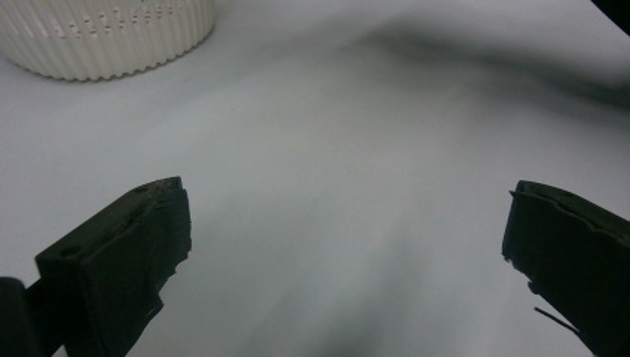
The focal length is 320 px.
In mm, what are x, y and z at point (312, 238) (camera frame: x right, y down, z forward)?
(-1, 29, 158)

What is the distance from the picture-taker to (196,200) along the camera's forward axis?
163 mm

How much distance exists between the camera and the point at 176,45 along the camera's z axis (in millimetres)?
225

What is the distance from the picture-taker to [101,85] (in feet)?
0.681

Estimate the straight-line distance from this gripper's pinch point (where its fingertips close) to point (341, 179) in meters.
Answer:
0.069

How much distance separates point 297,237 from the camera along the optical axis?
0.157 m

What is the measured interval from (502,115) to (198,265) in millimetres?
230

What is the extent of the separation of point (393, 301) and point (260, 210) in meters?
0.076

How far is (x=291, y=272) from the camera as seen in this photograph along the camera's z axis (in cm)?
14.5

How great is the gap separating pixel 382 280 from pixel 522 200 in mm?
84

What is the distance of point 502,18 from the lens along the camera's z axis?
34.4 cm

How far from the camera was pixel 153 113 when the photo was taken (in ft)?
0.646

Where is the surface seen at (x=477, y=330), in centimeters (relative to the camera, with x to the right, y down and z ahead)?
(7.1, 6.6, 13.9)

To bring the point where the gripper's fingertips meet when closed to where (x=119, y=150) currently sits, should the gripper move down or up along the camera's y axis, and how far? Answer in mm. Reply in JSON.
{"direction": "up", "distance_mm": 23}

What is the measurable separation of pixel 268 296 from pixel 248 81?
0.152 metres

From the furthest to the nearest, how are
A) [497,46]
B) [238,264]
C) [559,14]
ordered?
1. [559,14]
2. [497,46]
3. [238,264]

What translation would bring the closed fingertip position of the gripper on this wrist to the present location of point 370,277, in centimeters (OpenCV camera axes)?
(1.6, 3.8, 3.5)

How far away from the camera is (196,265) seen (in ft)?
0.468

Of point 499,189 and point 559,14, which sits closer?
point 499,189

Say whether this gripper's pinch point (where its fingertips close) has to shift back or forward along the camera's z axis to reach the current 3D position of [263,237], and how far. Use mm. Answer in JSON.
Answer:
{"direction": "forward", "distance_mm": 41}

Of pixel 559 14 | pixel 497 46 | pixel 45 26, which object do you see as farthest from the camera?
pixel 559 14

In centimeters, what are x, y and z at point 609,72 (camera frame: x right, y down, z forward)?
(27.3, -9.9, 29.7)

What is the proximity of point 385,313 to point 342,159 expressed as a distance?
0.289 feet

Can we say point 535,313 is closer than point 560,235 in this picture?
No

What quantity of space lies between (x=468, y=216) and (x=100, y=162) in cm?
20.1

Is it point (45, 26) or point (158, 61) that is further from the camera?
point (158, 61)

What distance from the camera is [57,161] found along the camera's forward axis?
168 mm
